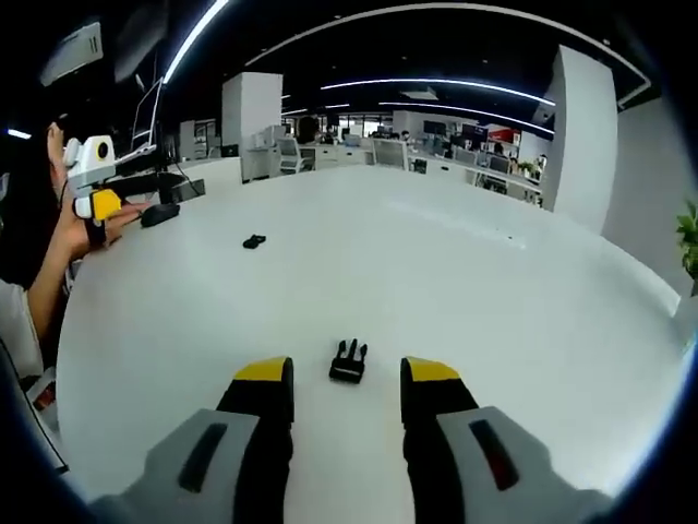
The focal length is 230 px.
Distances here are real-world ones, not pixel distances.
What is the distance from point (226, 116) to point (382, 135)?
3.852m

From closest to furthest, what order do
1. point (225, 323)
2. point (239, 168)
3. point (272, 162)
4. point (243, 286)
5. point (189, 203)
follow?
point (225, 323)
point (243, 286)
point (189, 203)
point (239, 168)
point (272, 162)

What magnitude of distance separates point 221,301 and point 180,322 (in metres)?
0.046

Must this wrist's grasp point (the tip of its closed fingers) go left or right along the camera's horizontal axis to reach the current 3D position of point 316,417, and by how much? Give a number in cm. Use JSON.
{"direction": "left", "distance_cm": 2.8}

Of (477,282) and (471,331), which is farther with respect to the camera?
(477,282)

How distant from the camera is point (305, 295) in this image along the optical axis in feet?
0.665

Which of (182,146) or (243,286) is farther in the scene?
(182,146)

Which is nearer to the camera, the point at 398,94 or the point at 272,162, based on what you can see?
the point at 272,162

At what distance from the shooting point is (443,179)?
86.1 cm

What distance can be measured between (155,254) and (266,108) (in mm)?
5384

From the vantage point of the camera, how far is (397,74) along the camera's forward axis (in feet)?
12.440

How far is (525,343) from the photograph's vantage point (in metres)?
0.146

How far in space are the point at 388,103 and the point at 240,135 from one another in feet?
11.767

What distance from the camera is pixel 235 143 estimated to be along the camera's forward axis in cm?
417.2

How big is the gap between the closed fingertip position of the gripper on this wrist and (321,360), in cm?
3.4

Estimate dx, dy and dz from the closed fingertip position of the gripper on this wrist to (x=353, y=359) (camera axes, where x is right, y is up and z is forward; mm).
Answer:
(-7, -9, 16)

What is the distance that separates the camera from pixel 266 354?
14.4cm

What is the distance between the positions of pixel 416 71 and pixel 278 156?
11.352ft

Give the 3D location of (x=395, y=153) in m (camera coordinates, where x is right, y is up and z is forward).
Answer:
(0.551, 1.252, 2.411)

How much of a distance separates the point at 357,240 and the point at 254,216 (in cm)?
20.2

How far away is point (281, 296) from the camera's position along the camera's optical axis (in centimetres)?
19.9

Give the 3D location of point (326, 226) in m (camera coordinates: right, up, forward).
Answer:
(-0.031, 0.054, 0.345)

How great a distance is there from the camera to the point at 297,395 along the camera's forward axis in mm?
119

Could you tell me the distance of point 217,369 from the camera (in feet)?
0.415

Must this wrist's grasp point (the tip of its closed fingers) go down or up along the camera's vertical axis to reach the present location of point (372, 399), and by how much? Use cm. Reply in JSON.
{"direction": "down", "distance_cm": 2.6}

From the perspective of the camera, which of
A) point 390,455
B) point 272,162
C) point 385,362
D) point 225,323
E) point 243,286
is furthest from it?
point 272,162

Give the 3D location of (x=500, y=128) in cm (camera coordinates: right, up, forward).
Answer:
(345.4, 303.2, 371.4)
